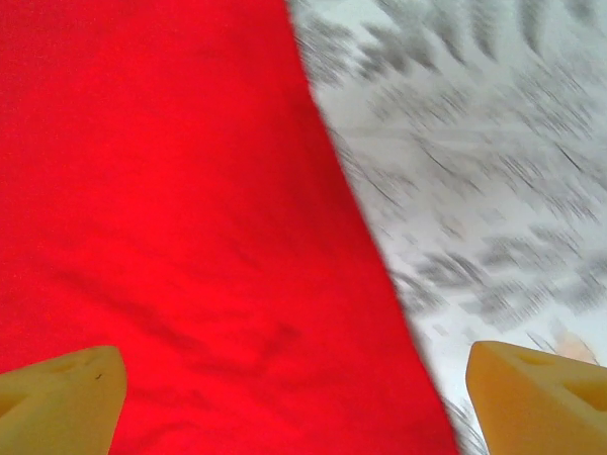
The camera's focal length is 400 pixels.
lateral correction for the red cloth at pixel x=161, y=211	left
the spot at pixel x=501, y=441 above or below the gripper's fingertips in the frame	below
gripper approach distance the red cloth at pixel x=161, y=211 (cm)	15
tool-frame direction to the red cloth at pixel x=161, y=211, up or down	down
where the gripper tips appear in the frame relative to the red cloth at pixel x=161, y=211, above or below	below
